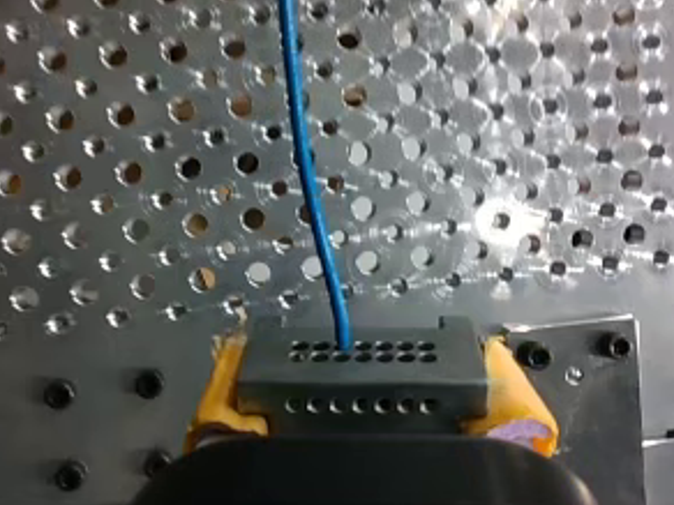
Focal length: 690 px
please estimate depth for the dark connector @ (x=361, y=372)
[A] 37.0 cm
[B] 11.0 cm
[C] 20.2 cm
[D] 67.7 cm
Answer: [B]
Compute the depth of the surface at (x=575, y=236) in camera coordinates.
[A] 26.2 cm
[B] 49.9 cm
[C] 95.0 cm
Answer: [A]
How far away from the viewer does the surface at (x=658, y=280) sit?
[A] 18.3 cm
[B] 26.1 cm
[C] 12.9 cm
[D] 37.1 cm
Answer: [B]
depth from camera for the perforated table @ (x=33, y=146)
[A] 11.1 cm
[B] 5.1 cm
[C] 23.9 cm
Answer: [C]
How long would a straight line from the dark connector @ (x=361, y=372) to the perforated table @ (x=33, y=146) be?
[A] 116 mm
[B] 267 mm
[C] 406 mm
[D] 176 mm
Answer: [D]
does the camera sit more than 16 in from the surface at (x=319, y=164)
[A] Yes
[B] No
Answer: [B]
